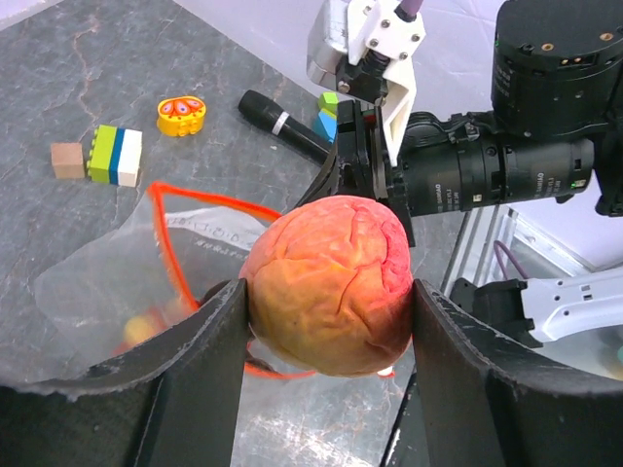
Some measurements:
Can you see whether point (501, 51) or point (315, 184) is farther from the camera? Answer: point (315, 184)
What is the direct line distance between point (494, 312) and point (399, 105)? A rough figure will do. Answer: 36 centimetres
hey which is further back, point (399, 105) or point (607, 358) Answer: point (607, 358)
